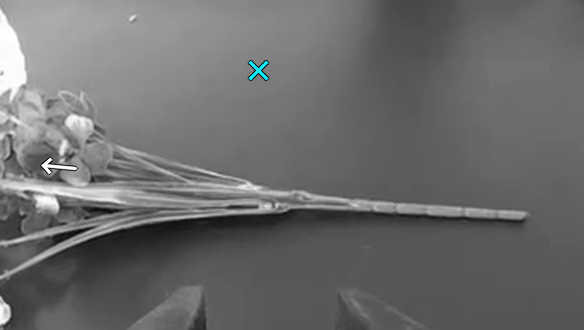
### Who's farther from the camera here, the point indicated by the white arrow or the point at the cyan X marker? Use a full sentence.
Of the two, the point indicated by the white arrow and the point at the cyan X marker, the farther is the point at the cyan X marker.

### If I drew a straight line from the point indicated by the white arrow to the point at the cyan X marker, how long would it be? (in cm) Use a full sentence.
The Euclidean distance from the point indicated by the white arrow to the point at the cyan X marker measures 17.0 cm.

